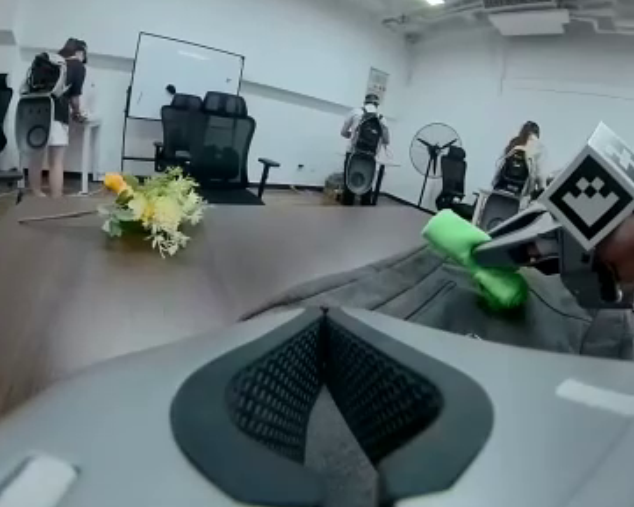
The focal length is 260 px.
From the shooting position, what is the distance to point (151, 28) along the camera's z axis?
184.0 cm

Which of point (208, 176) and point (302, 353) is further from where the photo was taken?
point (208, 176)

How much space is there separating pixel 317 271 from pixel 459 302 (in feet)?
0.718

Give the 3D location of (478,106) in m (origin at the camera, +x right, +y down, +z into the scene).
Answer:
(2.329, -1.965, 2.985)

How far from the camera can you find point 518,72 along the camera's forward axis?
240.1cm

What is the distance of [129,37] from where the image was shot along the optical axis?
5.857 ft

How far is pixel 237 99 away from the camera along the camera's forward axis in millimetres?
1667

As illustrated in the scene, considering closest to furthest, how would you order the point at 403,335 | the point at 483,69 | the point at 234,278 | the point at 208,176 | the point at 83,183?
the point at 403,335 < the point at 234,278 < the point at 208,176 < the point at 83,183 < the point at 483,69

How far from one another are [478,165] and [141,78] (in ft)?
14.023

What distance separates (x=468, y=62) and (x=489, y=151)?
144.5 centimetres

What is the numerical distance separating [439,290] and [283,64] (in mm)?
3467

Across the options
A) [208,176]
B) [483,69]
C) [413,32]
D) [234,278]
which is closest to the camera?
[234,278]

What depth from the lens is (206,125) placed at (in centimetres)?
164.6

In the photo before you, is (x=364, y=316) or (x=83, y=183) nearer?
(x=364, y=316)

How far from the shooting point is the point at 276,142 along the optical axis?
131.32 inches

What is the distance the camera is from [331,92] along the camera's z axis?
3.289m

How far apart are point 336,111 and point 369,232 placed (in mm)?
3528

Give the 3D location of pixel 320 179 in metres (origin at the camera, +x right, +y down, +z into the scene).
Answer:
(0.056, -1.149, 4.028)

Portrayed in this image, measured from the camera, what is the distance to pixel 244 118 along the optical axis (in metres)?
1.730

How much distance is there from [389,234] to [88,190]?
9.886 feet

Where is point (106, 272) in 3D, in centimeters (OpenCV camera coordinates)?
(-27.6, 4.0, 30.5)

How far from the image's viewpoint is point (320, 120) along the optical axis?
11.414 feet

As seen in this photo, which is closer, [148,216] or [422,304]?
[422,304]
